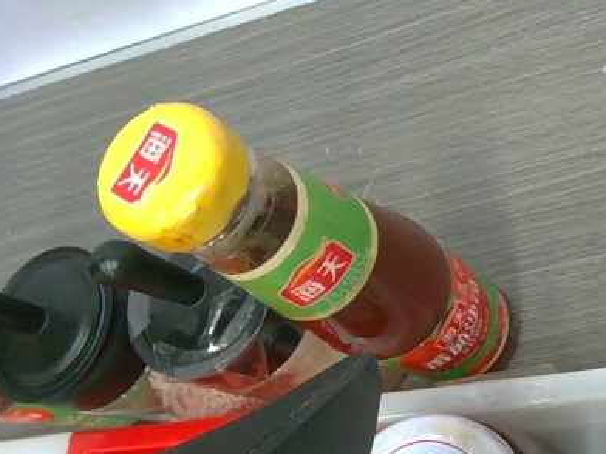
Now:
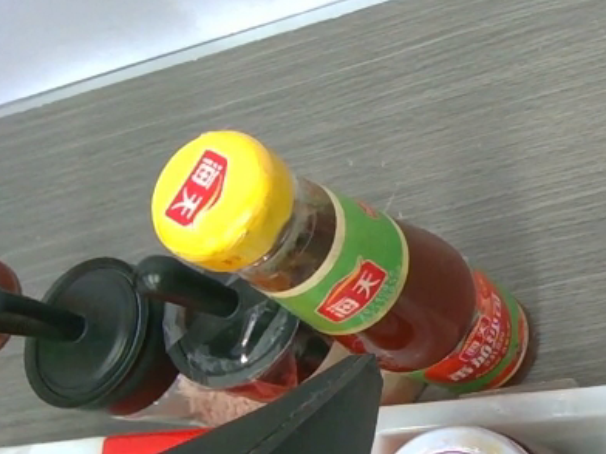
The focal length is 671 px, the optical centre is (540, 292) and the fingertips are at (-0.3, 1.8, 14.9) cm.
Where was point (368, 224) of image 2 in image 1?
[333, 204]
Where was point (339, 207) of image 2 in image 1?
[301, 185]
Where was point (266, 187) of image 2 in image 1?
[218, 161]
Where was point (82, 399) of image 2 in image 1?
[44, 393]
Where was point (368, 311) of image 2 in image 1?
[335, 294]
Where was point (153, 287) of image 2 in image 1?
[111, 274]
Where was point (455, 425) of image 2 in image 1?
[430, 413]
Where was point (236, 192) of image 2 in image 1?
[187, 166]
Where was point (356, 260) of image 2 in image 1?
[320, 240]
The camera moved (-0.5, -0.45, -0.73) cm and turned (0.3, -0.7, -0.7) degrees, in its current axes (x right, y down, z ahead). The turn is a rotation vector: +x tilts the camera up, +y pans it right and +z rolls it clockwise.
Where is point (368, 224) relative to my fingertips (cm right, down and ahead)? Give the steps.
In image 1: (333, 204)
Lens distortion: small
With the camera's turn undone = (333, 204) rotated by (-0.3, 0.7, 0.7) degrees = (343, 205)
Disparity in x = 343 - 368 = -25 px
Pixels from centre = 343 - 540 = -197 px
Depth = (focal length * move right - pixels from centre * move ahead) / disparity = (671 * (-0.5) - (-197) * (-0.73)) / (-25) = (-335.5 - 143.81) / (-25) = -479.31 / (-25) = 19.2 cm
Right of the camera = (x - centre x) * depth / focal length = (368 - 540) * 19.2 / 671 = -4.9 cm
Down from the camera = (y - centre y) * depth / focal length = (224 - 292) * 19.2 / 671 = -1.9 cm
From the fingertips = (right, down, depth) - fingertips = (-4.9, -1.9, 19.2) - (-0.3, 1.8, 14.9) = (-4.6, -3.7, 4.3) cm
Between the fingers? no
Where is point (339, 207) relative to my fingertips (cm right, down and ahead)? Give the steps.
In image 1: (301, 185)
Lens distortion: small
With the camera's turn undone = (301, 185) rotated by (-0.3, 0.7, 0.7) degrees = (312, 186)
Disparity in x = 312 - 339 = -27 px
Pixels from centre = 312 - 540 = -228 px
Depth = (focal length * move right - pixels from centre * move ahead) / disparity = (671 * (-0.5) - (-228) * (-0.73)) / (-27) = (-335.5 - 166.44) / (-27) = -501.94 / (-27) = 18.6 cm
Right of the camera = (x - centre x) * depth / focal length = (339 - 540) * 18.6 / 671 = -5.6 cm
Down from the camera = (y - centre y) * depth / focal length = (207 - 292) * 18.6 / 671 = -2.4 cm
From the fingertips = (right, down, depth) - fingertips = (-5.6, -2.4, 18.6) - (-0.3, 1.8, 14.9) = (-5.3, -4.2, 3.7) cm
Between the fingers? no
